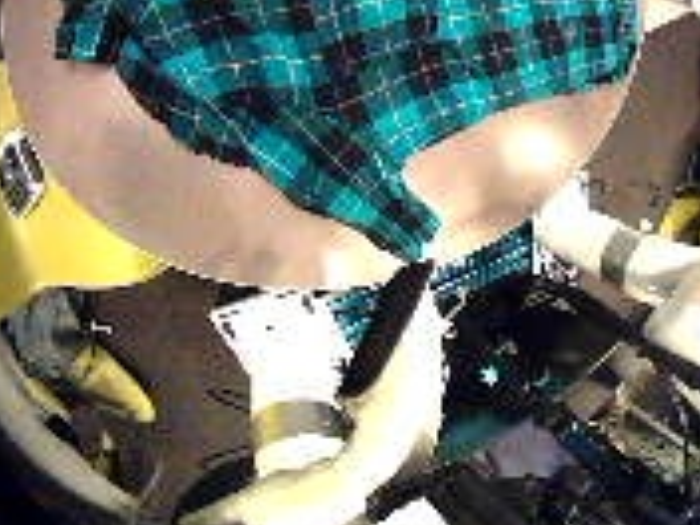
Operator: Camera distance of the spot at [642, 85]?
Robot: 98.0 cm
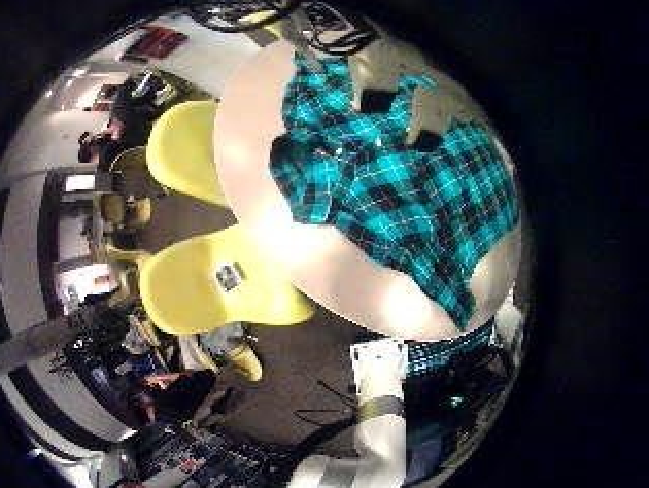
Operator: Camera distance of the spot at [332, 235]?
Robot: 27.0 cm
